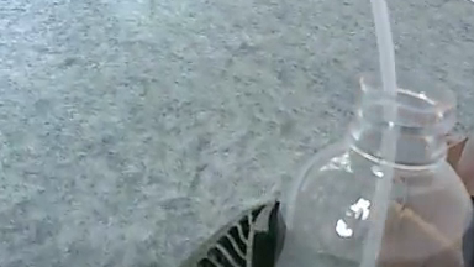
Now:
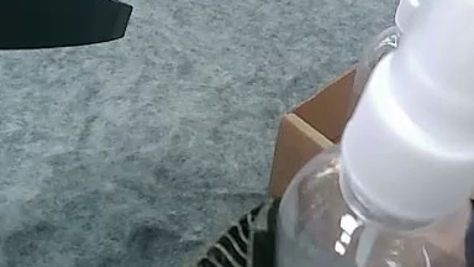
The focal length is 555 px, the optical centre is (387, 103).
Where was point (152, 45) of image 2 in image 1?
[258, 102]
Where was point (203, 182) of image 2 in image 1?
hidden
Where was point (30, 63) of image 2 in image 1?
[151, 110]
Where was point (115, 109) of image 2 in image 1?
[223, 160]
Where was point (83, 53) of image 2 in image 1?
[198, 105]
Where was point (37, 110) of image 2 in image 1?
[155, 155]
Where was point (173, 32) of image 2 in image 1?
[277, 92]
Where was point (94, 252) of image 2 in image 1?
out of view
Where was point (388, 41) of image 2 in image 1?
out of view
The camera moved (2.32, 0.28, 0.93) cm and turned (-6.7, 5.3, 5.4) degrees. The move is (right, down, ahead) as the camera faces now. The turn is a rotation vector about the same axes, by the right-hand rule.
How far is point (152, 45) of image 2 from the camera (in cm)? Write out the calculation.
In image 1: (258, 102)
Lens distortion: small
With the camera's turn undone = (258, 102) rotated by (6.7, -5.3, -5.4) degrees = (199, 51)
Disparity in x = 199 − 152 = 47 px
Pixels from centre = 199 − 387 = -188 px
Depth = (focal length × move right − pixels from centre × move ahead) ÷ disparity = (555 × 2.32 − (-188) × 0.93) ÷ 47 = (1287.6 − (-174.84)) ÷ 47 = 1462.44 ÷ 47 = 31.1 cm
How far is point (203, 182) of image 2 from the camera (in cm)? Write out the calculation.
In image 1: hidden, so can't triangulate
Depth by eye ≈ 25.6 cm
